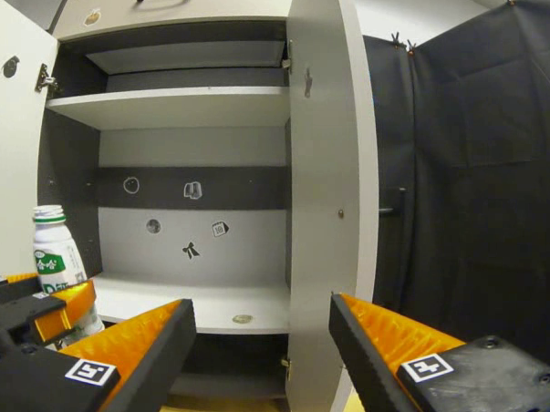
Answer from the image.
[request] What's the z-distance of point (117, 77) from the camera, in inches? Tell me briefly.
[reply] The estimated depth of point (117, 77) from the camera is 23.7 inches.
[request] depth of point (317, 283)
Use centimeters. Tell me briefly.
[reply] The z-distance from the camera to point (317, 283) is 28.5 centimeters.
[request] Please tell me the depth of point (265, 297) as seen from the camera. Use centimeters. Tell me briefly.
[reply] Point (265, 297) sits 59.8 centimeters from the camera.
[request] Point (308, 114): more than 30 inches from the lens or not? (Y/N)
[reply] N
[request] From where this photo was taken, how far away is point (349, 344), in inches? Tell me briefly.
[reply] From the viewpoint of this photo, point (349, 344) is 4.5 inches away.
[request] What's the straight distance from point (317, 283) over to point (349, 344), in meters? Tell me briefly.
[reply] Going straight from point (317, 283) to point (349, 344) covers 0.172 meters.
